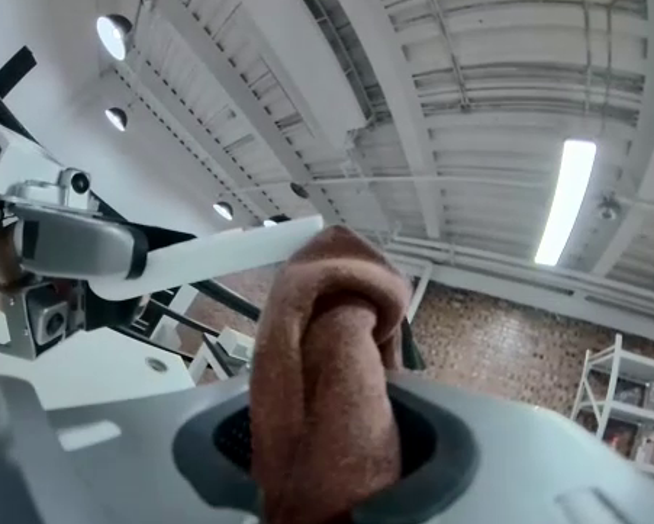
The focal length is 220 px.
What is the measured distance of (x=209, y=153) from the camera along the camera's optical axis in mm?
3964

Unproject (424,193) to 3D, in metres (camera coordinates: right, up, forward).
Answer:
(1.000, 0.703, 2.095)

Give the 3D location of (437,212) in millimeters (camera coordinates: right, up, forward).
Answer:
(1238, 555, 2281)

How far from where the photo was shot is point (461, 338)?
2.23 metres

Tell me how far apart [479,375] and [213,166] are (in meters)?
6.81

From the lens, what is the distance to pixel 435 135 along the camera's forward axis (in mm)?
1761

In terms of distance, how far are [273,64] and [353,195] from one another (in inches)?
80.68

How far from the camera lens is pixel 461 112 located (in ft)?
4.70

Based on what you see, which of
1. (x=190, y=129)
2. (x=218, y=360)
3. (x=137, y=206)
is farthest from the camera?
(x=137, y=206)

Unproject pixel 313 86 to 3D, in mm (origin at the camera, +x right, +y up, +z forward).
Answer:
(-114, 1550, 1629)

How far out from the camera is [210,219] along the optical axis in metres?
5.96

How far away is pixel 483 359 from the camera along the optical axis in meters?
1.98

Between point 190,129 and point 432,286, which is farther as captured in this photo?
point 190,129

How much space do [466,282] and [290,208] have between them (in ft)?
12.48

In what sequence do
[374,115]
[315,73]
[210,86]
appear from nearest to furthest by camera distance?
1. [315,73]
2. [374,115]
3. [210,86]

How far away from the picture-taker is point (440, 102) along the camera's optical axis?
147.0cm

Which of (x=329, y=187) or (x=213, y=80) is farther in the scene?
(x=329, y=187)

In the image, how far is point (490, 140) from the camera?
1.47m

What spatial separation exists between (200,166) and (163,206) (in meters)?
1.54

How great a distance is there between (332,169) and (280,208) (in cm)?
248.8

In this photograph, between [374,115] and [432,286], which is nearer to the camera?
[374,115]

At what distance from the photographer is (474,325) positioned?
2.23 metres

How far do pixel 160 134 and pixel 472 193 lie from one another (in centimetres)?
684.5
